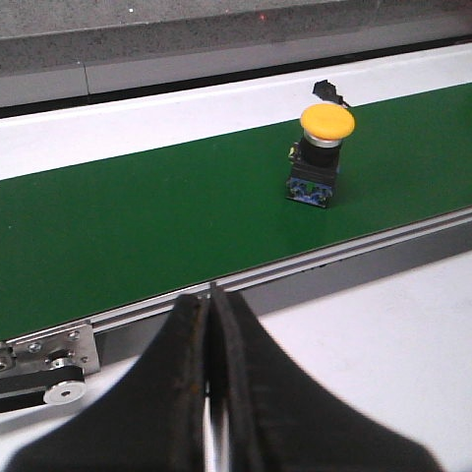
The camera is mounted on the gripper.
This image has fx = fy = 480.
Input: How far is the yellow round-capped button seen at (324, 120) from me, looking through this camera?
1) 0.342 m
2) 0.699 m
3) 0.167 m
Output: 1
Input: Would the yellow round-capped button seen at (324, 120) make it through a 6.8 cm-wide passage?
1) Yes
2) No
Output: 1
